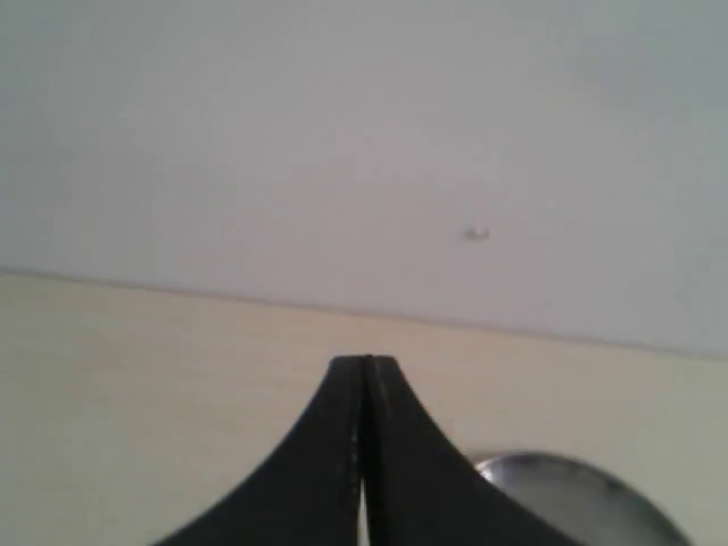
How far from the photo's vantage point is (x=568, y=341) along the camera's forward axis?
23.48 inches

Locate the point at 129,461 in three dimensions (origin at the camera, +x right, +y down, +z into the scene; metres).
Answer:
(-0.177, 0.163, 0.430)

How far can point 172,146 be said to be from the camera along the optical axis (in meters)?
0.489

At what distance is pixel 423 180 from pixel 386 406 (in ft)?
1.338

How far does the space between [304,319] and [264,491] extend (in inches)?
20.36

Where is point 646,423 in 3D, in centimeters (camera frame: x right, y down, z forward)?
(26.0, 16.1, 51.6)

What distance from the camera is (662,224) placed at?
0.497m

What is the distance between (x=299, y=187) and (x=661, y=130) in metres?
0.299

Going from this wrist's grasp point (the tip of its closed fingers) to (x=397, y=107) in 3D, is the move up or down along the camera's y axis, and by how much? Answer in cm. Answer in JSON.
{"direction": "up", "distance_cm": 14.5}

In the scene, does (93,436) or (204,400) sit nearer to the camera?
(93,436)

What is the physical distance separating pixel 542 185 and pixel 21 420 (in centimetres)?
46.7

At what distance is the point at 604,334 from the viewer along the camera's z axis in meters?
0.587

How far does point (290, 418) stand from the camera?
47.8 centimetres

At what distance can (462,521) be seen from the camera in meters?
0.063

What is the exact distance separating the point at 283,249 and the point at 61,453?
247mm

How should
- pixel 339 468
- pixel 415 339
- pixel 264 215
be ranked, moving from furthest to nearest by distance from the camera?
pixel 415 339 → pixel 264 215 → pixel 339 468

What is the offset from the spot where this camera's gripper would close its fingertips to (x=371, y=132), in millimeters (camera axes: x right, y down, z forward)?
(6, -128, 345)

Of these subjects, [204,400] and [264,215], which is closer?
[204,400]

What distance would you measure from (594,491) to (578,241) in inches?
8.28

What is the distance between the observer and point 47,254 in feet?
1.894

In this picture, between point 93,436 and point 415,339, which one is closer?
point 93,436

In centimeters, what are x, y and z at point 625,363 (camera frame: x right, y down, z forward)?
(27.0, 11.9, 58.0)

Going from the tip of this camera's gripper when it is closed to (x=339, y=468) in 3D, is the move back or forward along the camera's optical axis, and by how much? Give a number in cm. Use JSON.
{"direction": "back", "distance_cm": 4.5}

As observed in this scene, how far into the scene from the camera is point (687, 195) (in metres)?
0.476

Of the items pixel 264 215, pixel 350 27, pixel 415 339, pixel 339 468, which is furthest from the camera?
pixel 415 339

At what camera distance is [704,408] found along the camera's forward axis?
53.9 cm

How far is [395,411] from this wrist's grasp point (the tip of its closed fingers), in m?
0.029
